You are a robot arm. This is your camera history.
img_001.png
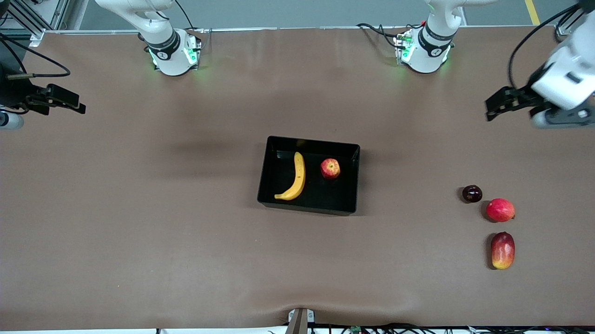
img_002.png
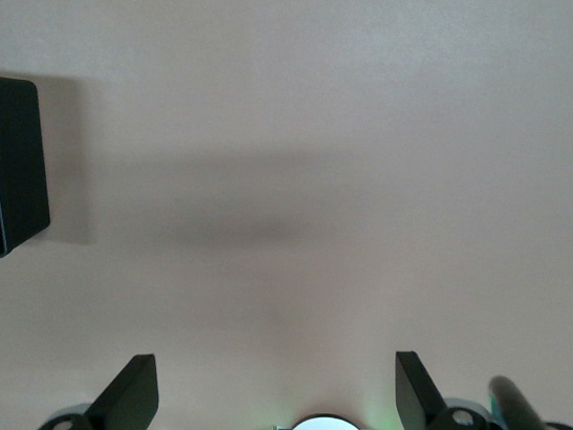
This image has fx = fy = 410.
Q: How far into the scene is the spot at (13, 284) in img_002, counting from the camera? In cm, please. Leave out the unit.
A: 69
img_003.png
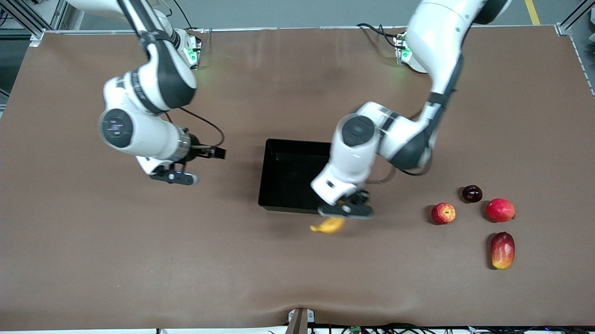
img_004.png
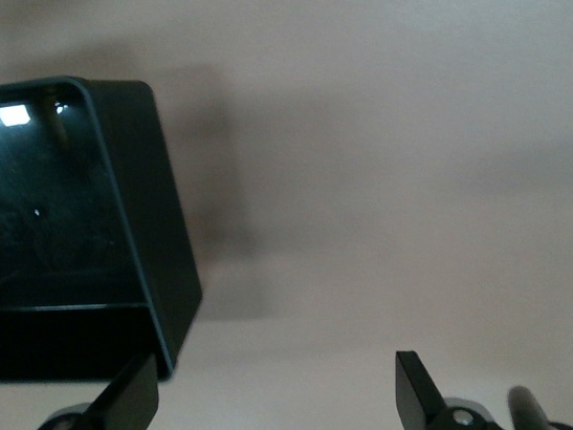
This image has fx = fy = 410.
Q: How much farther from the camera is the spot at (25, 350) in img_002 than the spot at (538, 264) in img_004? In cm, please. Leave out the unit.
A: 39
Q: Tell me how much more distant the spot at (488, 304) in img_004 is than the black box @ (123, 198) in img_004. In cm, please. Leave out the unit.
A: 10
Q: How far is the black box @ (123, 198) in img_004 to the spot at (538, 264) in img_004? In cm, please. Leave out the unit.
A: 34
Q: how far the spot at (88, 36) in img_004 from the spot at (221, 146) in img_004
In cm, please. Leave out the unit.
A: 14
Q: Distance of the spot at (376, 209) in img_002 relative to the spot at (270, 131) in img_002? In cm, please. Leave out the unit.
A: 19
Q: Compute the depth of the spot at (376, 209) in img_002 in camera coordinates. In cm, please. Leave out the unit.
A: 58
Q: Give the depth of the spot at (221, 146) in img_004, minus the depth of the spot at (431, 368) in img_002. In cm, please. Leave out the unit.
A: -30
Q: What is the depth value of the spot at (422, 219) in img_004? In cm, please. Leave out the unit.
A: 34
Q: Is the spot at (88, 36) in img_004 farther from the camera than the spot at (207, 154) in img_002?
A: no
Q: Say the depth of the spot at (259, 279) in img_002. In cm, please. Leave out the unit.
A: 63
